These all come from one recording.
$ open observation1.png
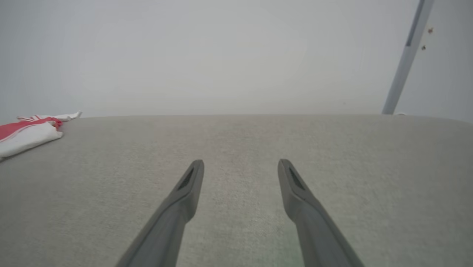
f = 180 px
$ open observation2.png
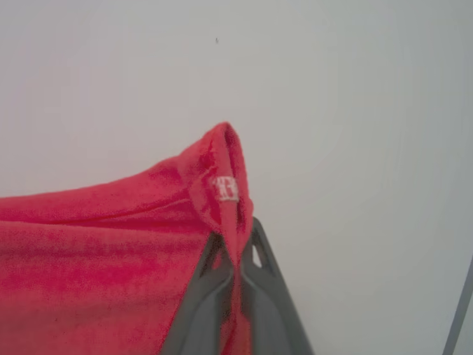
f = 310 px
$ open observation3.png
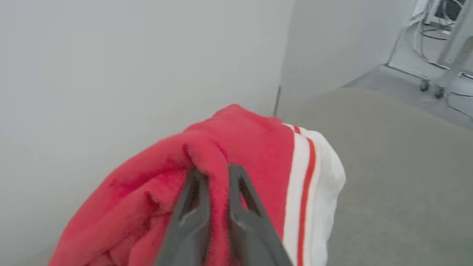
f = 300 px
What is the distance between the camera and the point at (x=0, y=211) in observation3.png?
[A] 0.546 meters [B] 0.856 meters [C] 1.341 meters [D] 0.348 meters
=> [D]
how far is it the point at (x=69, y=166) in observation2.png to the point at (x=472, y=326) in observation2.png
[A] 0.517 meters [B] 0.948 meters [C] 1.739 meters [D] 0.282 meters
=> [A]
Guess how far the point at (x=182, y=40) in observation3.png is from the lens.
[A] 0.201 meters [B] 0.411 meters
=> [B]
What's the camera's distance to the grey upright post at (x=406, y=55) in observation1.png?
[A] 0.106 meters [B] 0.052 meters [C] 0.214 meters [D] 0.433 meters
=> [D]
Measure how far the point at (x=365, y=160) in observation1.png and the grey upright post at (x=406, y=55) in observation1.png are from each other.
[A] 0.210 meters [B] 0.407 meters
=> [B]
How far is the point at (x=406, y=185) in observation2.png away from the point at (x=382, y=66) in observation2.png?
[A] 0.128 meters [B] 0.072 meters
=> [A]
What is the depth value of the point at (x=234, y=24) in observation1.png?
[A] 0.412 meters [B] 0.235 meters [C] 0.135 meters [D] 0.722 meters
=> [A]
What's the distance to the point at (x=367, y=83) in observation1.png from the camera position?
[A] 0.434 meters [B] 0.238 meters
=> [A]
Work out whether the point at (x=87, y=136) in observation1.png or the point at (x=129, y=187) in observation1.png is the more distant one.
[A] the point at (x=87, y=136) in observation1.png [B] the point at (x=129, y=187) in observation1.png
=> [A]
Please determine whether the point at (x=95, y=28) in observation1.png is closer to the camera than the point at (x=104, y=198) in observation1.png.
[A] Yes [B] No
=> [B]
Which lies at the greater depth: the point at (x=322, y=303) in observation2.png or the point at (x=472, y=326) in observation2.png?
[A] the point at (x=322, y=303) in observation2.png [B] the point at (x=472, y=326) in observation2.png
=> [B]
